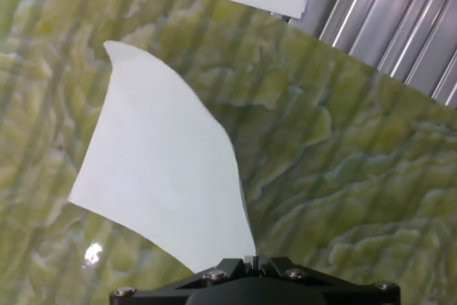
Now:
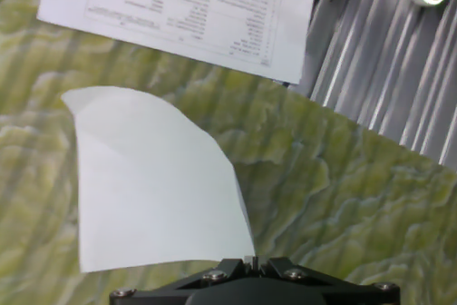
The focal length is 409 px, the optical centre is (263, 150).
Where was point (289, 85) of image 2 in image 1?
[290, 19]
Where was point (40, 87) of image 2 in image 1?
[21, 13]
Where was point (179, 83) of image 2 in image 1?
[160, 13]
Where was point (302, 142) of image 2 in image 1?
[301, 86]
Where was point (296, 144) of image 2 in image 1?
[294, 89]
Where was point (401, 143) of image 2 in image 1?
[433, 95]
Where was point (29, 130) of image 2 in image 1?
[14, 57]
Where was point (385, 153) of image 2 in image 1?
[408, 106]
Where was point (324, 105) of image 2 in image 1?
[333, 44]
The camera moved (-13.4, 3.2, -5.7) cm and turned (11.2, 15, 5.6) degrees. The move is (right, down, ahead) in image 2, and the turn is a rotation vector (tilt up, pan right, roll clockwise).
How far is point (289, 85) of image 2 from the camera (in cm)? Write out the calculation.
Match in image 1: (290, 19)
Lens distortion: small
Corrected for the turn = (290, 19) rotated by (-11.2, -15, -5.6) degrees = (174, 105)
Shift in x = 174 - 289 = -115 px
Pixels from centre = 174 - 263 = -89 px
Depth = (focal length * move right - pixels from centre * move ahead) / shift = (409 * (-13.4) - (-89) * (-5.7)) / (-115) = (-5480.6 - 507.3) / (-115) = -5987.9 / (-115) = 52.1 cm
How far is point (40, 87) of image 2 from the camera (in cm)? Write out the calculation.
Match in image 1: (21, 13)
Lens distortion: small
Corrected for the turn = (21, 13) rotated by (-11.2, -15, -5.6) degrees = (-149, 111)
Shift in x = -149 - 40 = -189 px
Pixels from centre = -149 - 263 = -412 px
Depth = (focal length * move right - pixels from centre * move ahead) / shift = (409 * (-13.4) - (-412) * (-5.7)) / (-189) = (-5480.6 - 2348.4) / (-189) = -7829 / (-189) = 41.4 cm
